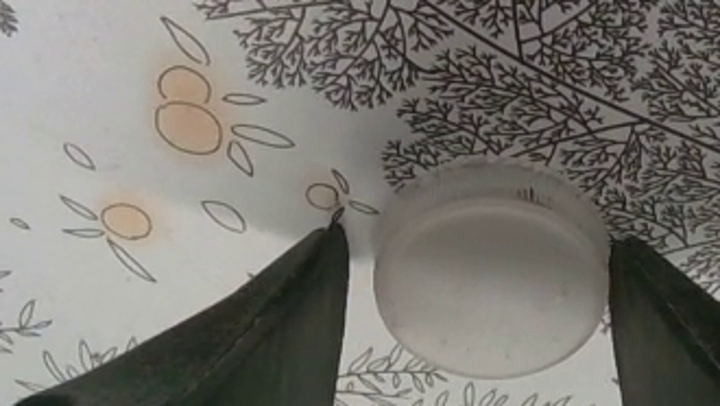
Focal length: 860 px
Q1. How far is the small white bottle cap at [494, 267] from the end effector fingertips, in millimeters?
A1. 11 mm

